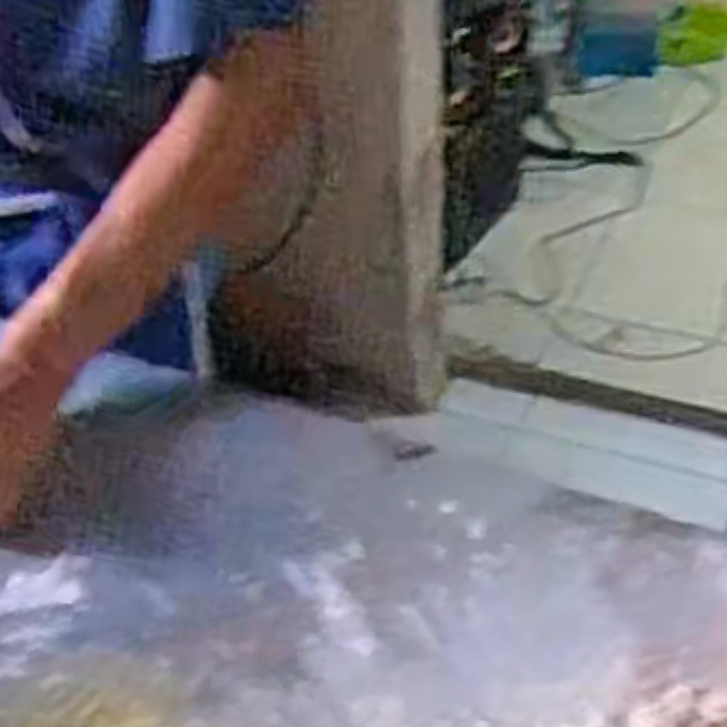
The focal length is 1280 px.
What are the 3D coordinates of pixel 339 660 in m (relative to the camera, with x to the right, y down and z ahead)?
(-0.013, 0.160, 0.678)

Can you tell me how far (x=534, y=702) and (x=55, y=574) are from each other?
0.295 metres

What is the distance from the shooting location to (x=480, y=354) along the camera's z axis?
7.469 ft

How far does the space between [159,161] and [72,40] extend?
10.6 centimetres

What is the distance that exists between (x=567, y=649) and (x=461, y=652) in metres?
0.058

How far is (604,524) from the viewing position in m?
0.763

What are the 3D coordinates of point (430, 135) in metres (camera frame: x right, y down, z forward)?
(0.105, -0.355, 2.040)

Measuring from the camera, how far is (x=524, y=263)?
2.562 m

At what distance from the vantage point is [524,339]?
2.307 meters

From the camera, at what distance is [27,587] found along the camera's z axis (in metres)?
0.745

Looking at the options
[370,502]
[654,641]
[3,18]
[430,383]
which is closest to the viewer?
[654,641]

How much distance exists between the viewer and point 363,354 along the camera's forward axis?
208.4 cm

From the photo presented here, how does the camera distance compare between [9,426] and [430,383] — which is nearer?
[9,426]

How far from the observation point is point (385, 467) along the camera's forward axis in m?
0.807

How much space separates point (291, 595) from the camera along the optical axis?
0.715 meters

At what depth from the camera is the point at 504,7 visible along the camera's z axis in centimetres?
258.8

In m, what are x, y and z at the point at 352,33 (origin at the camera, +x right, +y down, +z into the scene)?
(-0.017, -0.488, 1.941)

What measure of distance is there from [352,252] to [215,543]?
1.306 meters

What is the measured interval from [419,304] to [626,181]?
0.861m

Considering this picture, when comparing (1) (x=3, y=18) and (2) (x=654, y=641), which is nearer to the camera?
(2) (x=654, y=641)

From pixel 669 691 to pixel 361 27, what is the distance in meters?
1.447

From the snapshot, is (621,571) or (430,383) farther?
(430,383)

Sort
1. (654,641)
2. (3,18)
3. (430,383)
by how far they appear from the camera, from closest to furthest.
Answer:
(654,641), (3,18), (430,383)
